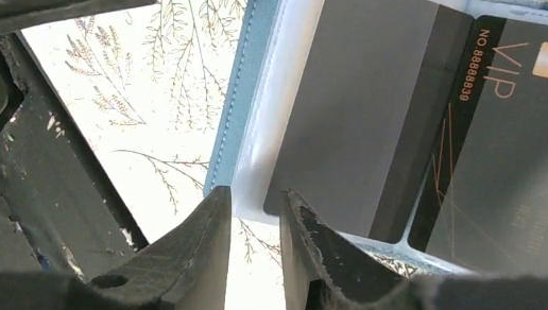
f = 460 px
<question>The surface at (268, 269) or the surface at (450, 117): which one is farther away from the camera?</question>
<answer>It's the surface at (268, 269).</answer>
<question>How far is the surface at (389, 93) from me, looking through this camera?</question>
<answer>I'd say 15.5cm.</answer>
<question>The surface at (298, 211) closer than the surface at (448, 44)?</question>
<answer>Yes</answer>
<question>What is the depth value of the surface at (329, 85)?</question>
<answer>Around 15.0cm.</answer>
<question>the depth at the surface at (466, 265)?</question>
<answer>It's roughly 16.2cm from the lens.</answer>
